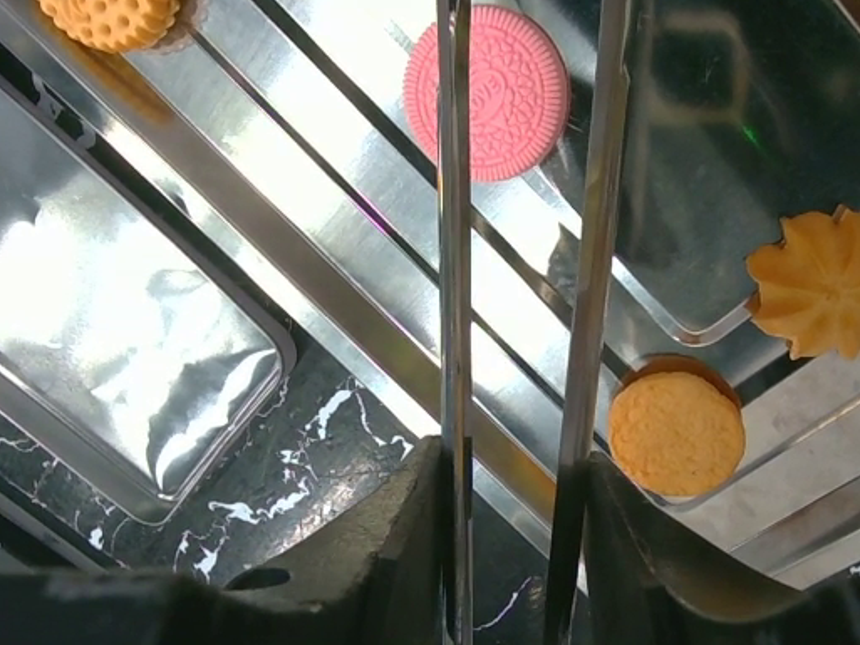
Sweeping the round orange cookie at pixel [676, 433] away from the pink cookie at pixel [485, 91] means moving it which way in the image, left or right?
[A] right [B] left
[A]
Which way, left or right in the image, would the pink cookie at pixel [485, 91] be shoved if the round orange cookie at pixel [676, 433] were pushed straight into it?
[A] right [B] left
[B]
